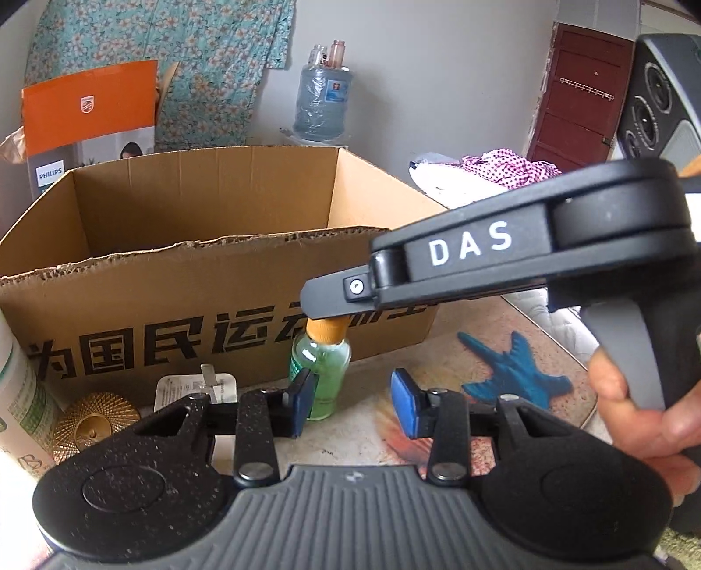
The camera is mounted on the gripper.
Q: Let me know the depth of the surface at 475,268. Reply in plain English.
A: Depth: 2.6 inches.
Q: Need the closer of the surface at 370,40 and the surface at 556,108 to the camera. Reply in plain English.
A: I'd say the surface at 370,40.
Q: Depth to the surface at 416,298, please. Reply in plain English.
A: It's 3.2 inches away.
Q: ok so the surface at 317,22 and the surface at 144,290, which one is further away from the camera in this shot
Reply in plain English.
A: The farther one is the surface at 317,22.
Q: Depth to the surface at 181,62, please. Reply in plain English.
A: 42.4 inches or so.
